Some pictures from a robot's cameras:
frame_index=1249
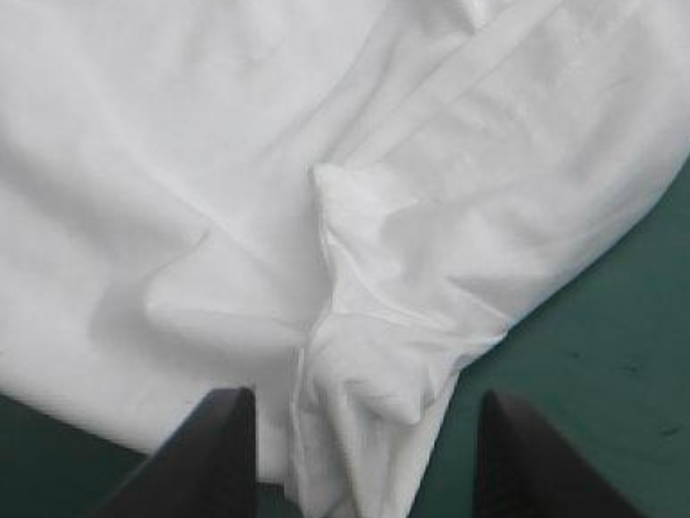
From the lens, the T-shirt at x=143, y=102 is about 35.4 centimeters away.
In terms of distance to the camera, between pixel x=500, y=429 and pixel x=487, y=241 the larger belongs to pixel x=487, y=241.
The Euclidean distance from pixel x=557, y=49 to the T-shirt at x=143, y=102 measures 16.3 centimeters.
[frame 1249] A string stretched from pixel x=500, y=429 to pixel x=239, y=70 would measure 27.1 centimeters.
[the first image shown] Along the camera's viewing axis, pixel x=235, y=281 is 32.6 centimeters out.
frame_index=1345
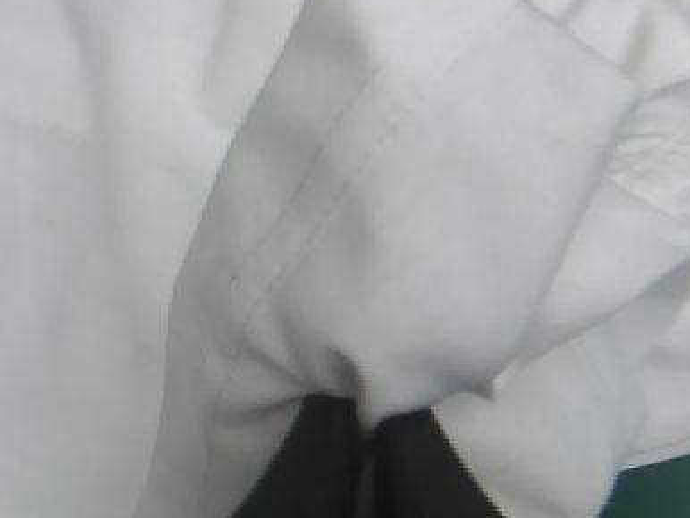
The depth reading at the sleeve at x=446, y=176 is 11.3 centimeters.
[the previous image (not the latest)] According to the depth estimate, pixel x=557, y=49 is 32.9 centimeters from the camera.
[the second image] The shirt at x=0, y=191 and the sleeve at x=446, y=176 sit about 16.2 centimeters from each other.
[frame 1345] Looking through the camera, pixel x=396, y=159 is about 11.3 centimeters away.
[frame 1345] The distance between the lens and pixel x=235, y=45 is 22.8 centimeters.
